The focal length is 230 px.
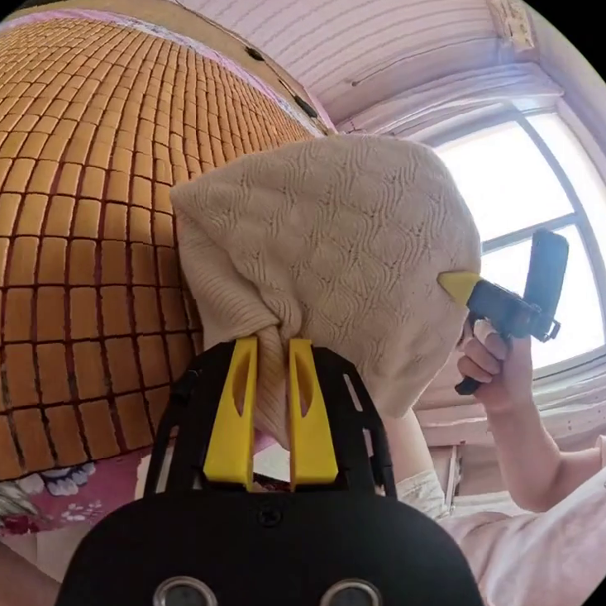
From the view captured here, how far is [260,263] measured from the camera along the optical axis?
0.12 metres

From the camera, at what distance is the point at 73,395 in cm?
9.1

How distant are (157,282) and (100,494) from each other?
0.17 meters

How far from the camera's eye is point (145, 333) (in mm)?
148

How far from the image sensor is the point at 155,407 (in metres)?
0.14

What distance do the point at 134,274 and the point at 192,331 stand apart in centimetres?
6.8

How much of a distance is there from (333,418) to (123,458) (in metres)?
0.15

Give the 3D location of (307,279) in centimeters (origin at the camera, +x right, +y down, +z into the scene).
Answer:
(0.2, -1.2, 11.9)

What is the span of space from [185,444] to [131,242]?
0.572 ft

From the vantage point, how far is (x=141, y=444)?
4.58 inches

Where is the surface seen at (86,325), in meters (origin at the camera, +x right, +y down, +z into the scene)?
(-0.144, 0.010, 0.112)

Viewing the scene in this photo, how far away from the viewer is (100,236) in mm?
135

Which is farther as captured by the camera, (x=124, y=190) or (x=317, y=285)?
(x=124, y=190)

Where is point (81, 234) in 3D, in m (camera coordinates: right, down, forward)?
(-0.163, -0.059, 0.121)

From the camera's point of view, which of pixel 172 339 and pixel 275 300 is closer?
pixel 275 300

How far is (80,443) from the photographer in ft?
0.27

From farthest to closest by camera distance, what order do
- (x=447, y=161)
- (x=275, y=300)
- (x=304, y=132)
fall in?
(x=447, y=161) > (x=304, y=132) > (x=275, y=300)

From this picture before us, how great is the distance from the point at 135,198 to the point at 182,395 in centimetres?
19.7

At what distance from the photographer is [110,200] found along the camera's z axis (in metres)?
0.15

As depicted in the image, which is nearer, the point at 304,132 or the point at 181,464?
the point at 181,464

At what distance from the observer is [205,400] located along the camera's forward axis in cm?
7.3

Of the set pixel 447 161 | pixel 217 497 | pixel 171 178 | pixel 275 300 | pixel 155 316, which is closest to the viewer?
pixel 217 497

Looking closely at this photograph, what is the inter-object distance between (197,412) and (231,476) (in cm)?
2.6
